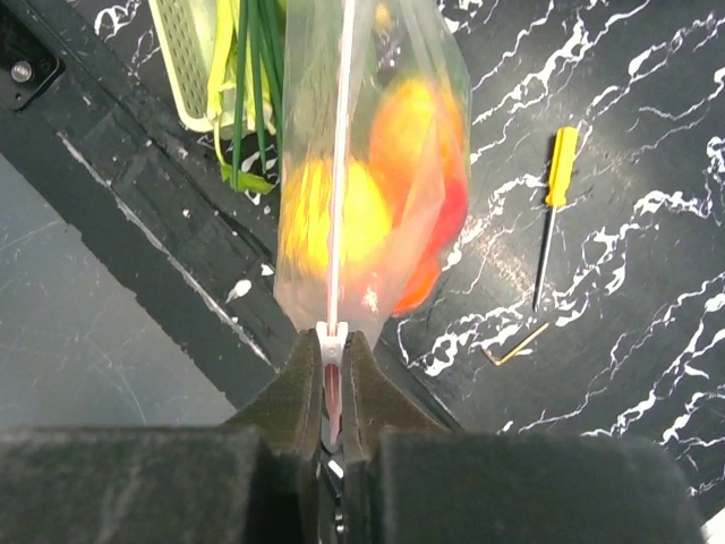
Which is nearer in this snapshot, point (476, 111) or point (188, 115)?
point (188, 115)

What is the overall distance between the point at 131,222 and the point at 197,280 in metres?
0.086

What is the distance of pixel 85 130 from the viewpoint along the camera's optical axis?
0.469 metres

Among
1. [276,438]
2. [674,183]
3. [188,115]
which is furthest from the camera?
[674,183]

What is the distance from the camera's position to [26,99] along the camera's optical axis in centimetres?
46.4

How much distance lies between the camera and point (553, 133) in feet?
1.481

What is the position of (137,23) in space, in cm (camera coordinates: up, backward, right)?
(24.1, -46.5, -21.8)

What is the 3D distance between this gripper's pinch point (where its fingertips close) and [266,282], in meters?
0.325

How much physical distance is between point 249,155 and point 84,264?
196 mm

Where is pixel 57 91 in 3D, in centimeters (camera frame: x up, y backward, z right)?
(17.9, -47.0, -30.2)

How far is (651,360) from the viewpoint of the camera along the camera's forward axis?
17.73 inches

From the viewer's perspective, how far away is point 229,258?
1.526ft

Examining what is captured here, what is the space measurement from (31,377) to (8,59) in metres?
0.314

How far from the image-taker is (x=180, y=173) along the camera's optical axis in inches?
18.40

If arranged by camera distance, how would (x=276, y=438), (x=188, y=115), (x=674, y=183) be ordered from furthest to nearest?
1. (x=674, y=183)
2. (x=188, y=115)
3. (x=276, y=438)

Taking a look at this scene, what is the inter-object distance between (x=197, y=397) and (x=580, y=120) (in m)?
0.439

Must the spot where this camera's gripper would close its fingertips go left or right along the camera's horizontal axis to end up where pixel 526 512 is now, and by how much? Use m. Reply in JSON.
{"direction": "right", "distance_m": 0.025}

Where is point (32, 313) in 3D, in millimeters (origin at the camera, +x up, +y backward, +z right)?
(-41, -471, -329)

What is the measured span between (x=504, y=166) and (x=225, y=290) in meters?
0.284

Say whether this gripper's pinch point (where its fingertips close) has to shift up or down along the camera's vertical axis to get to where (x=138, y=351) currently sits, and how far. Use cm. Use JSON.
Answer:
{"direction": "down", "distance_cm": 5.9}

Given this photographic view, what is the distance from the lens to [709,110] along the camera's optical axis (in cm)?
44.6

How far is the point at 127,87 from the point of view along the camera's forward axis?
468mm

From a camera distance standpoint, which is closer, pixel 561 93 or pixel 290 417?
pixel 290 417

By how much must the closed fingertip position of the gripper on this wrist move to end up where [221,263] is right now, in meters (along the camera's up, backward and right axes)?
(0.027, -0.316, -0.121)

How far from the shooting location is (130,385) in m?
0.468

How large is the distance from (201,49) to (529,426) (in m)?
0.460

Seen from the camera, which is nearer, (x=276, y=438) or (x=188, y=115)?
(x=276, y=438)
